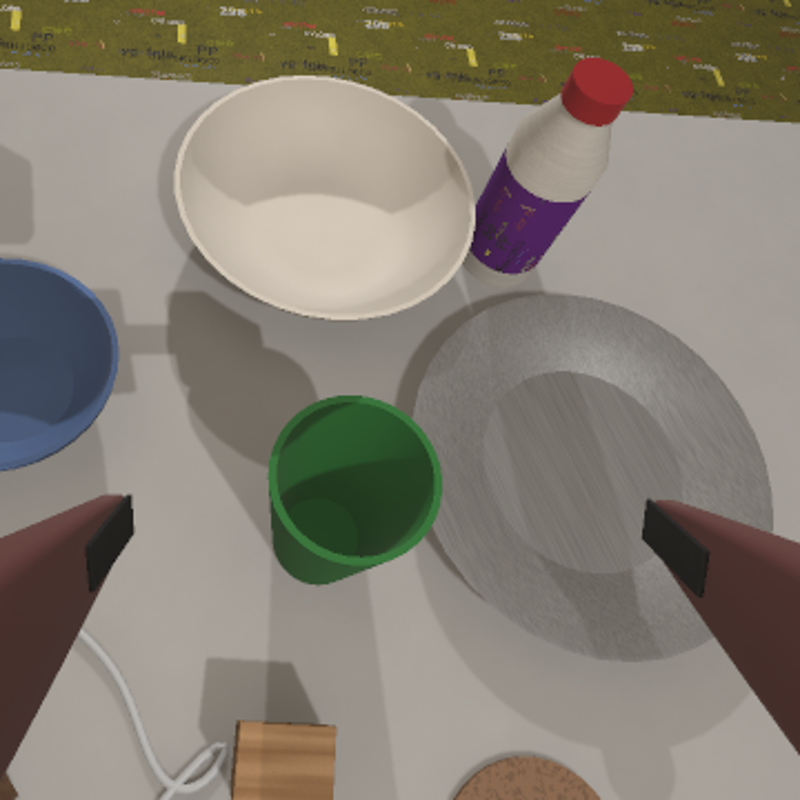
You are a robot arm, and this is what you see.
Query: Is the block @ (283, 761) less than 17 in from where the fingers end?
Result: Yes
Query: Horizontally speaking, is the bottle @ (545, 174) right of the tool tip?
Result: Yes
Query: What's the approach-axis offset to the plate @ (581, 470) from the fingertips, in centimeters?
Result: 23.8 cm
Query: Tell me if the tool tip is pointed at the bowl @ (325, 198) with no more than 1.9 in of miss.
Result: No
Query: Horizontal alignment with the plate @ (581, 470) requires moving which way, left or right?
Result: Right
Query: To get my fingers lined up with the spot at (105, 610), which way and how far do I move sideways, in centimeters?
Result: 12.0 cm to the left
